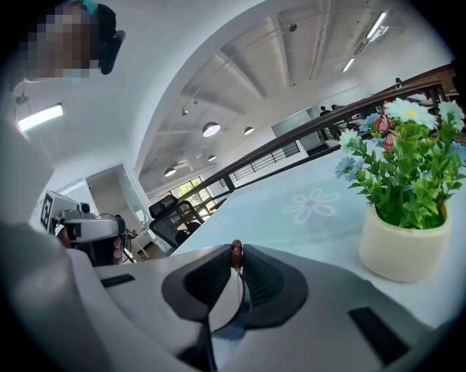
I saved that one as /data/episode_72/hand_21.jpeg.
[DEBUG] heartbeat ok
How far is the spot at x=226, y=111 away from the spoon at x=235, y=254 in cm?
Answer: 556 centimetres.
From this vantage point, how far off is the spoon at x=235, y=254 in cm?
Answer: 10 centimetres.
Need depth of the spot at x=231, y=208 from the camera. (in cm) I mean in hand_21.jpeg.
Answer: 61 centimetres.
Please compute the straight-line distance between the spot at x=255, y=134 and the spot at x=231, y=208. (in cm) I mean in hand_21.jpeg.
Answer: 609 centimetres.
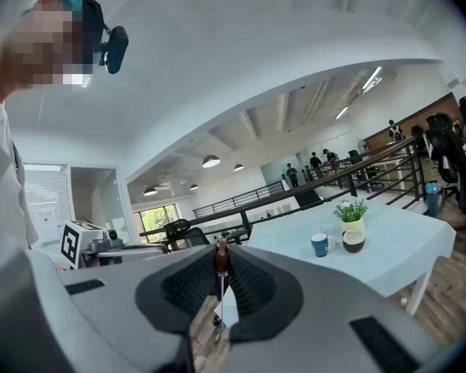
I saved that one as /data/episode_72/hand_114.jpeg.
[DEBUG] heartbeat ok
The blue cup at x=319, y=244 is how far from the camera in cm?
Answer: 50 centimetres.
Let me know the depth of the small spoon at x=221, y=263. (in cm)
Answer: 10 centimetres.
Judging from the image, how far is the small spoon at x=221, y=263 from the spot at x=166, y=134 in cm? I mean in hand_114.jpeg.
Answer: 220 centimetres.
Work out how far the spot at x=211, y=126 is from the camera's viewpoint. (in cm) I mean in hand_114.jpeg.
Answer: 171 centimetres.
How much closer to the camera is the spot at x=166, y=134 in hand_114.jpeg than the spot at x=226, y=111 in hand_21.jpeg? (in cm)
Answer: 267 centimetres.
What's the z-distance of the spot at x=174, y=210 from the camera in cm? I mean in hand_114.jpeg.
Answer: 656 centimetres.
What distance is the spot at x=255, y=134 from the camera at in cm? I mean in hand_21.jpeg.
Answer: 579 centimetres.
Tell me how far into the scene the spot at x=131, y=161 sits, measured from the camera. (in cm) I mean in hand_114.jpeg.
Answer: 212 centimetres.
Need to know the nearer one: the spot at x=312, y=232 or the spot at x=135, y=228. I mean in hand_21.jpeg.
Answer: The spot at x=312, y=232.
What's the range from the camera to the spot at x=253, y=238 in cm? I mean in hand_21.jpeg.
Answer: 28 centimetres.
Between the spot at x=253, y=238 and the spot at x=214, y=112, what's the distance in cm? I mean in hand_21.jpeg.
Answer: 515 centimetres.
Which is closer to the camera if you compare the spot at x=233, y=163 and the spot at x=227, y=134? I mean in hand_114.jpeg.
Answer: The spot at x=227, y=134.
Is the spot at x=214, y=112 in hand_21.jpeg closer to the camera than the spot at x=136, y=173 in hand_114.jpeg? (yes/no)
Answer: No.
